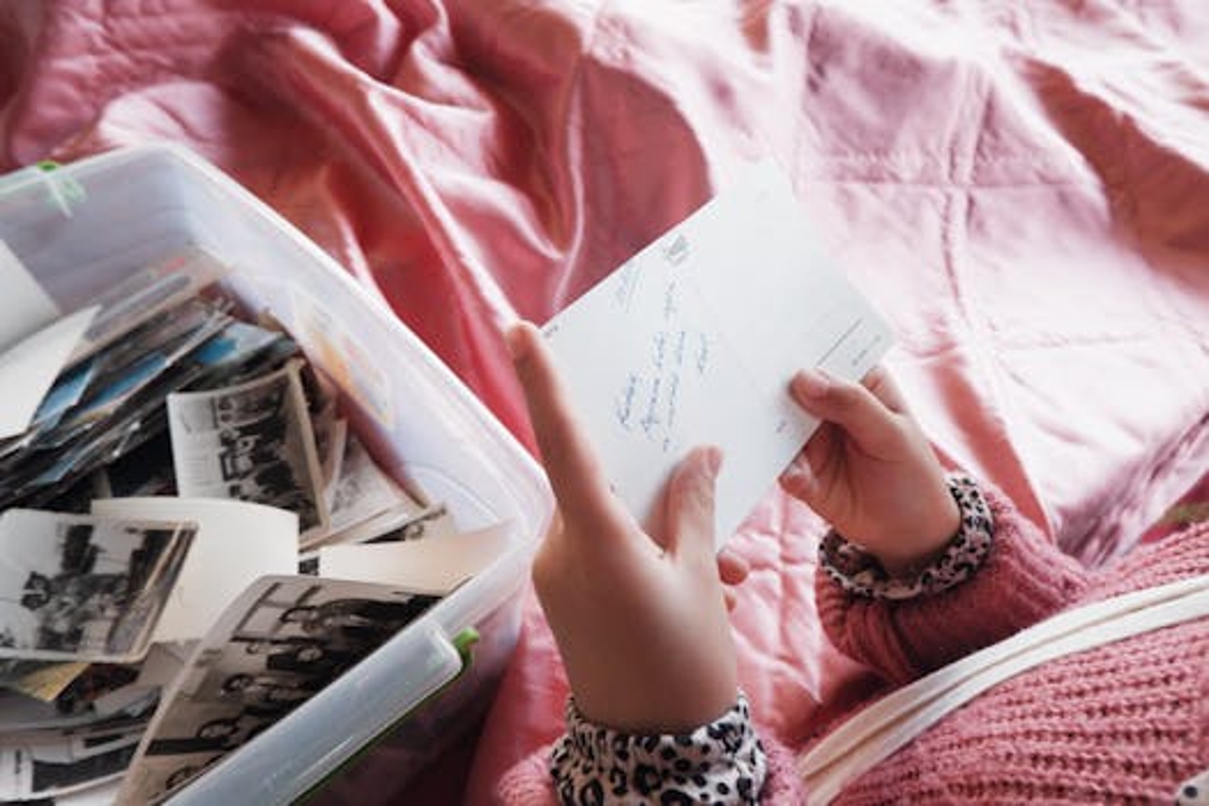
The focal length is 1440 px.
- From the camera, how far is the postcard in inches?
- Looks like 22 in.
- Edge to edge, how wide is the postcard in inches?
- That'd be about 4 in.
- To grasp the black and white photograph seen at (x=249, y=445), what opening width is needed in inches?
- 3 in
